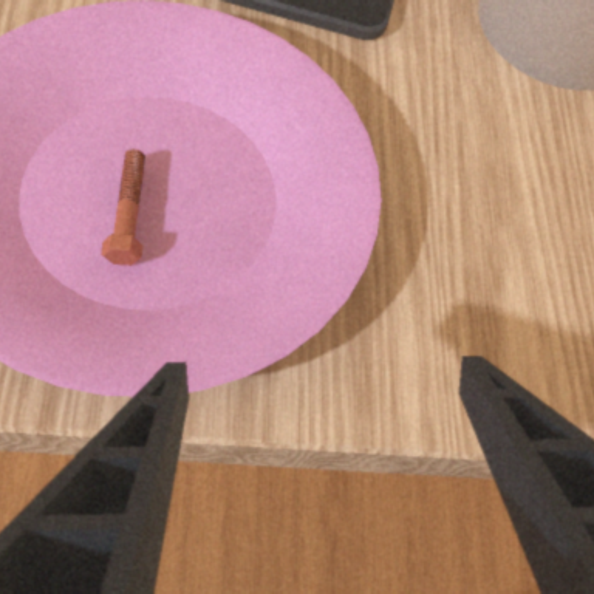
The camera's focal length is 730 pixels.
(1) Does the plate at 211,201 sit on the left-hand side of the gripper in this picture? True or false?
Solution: true
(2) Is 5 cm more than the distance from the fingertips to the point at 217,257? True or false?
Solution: false
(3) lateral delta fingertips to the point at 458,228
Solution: Roughly 6.2 cm right for the point at 458,228.
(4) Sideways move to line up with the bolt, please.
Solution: Close to 6.4 cm left.
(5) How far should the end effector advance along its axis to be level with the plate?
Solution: Still 12.1 cm.
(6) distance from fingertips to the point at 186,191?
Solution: Close to 13.2 cm.
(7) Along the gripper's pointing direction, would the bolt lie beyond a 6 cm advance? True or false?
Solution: true
